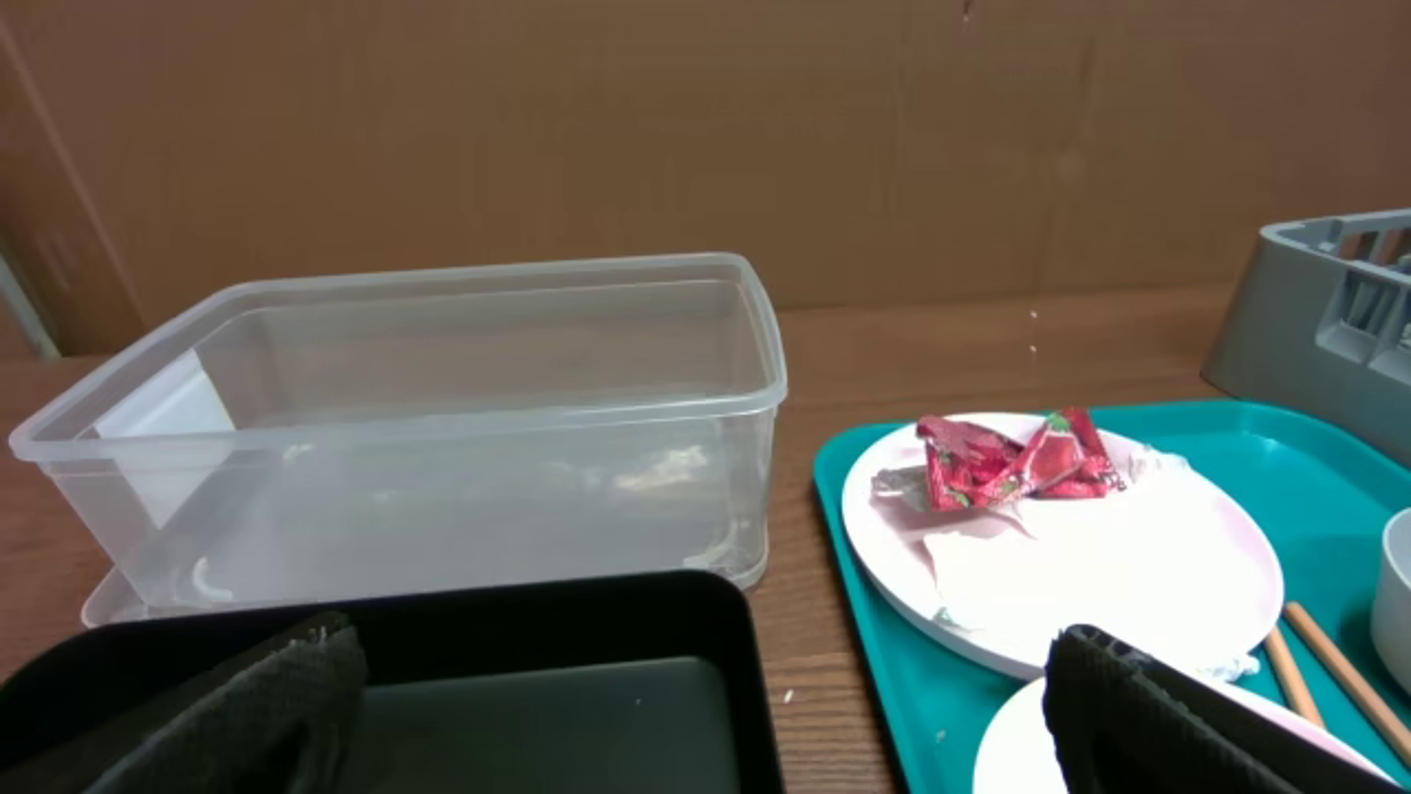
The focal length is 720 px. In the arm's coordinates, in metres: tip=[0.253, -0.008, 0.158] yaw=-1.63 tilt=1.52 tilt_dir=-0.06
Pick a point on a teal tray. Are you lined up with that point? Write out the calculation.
Teal tray: pixel (1315, 484)
Spot straight below the gripper: below the image
Offset right in the image: about 0.324 m
Offset up in the image: about 0.248 m
Image right, in the arm's axes = (cos(yaw), sin(yaw)) = (cos(-1.63), sin(-1.63)) = (-0.059, -0.998)
Image up, in the arm's axes = (-sin(yaw), cos(yaw)) = (0.998, -0.059)
Move = offset right * image right + offset up * image up = 0.324 * (-0.059, -0.998) + 0.248 * (0.998, -0.059) = (0.228, -0.338) m
Goal = tip + move = (0.253, -0.008) + (0.228, -0.338) = (0.481, -0.346) m
Length of the move = sqrt(0.228^2 + (-0.338)^2) = 0.408 m
Lined up (within 0.02 m)? 0.408 >= 0.02, so no
